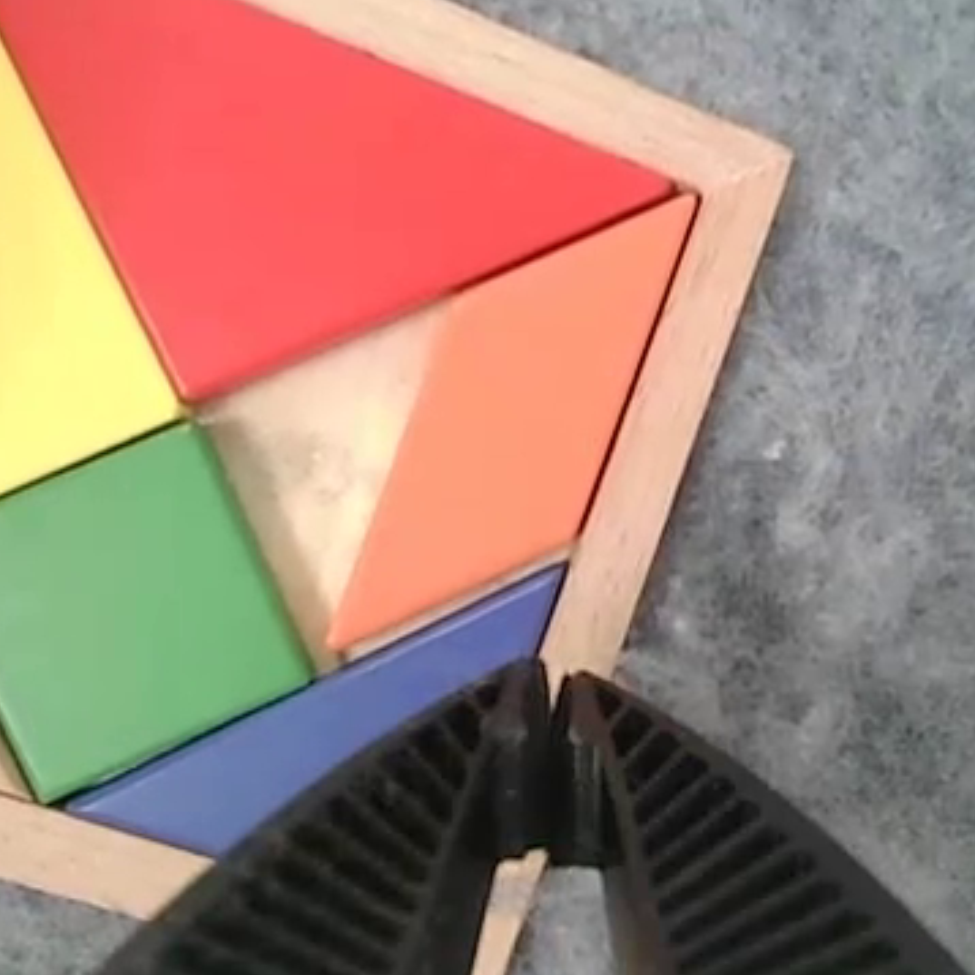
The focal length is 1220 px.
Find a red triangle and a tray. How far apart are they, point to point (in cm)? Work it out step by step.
Red triangle: pixel (276, 156), depth ≈ 15.3 cm
Tray: pixel (731, 221), depth ≈ 16.3 cm
Difference across the image ≈ 5.8 cm
Depth difference = 16.3 − 15.3 = 1.0 cm
Total distance = √(difference across the image² + depth difference²) = √(5.8² + 1.0²) = 5.9 cm
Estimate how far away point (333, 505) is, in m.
0.159
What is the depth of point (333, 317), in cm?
15.4
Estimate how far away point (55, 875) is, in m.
0.150
